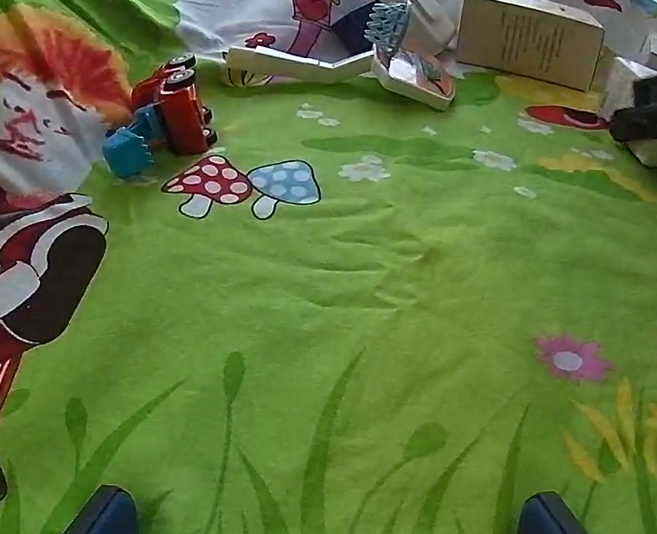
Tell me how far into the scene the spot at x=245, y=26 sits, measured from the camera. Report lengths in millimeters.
298 mm
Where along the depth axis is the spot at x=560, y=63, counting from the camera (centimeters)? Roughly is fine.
30 cm
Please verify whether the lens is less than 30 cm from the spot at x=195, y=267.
Yes
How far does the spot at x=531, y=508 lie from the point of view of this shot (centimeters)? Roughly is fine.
10 cm
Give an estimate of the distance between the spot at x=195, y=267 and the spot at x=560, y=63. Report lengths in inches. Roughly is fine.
11 in
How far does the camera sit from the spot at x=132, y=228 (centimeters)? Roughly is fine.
18 cm
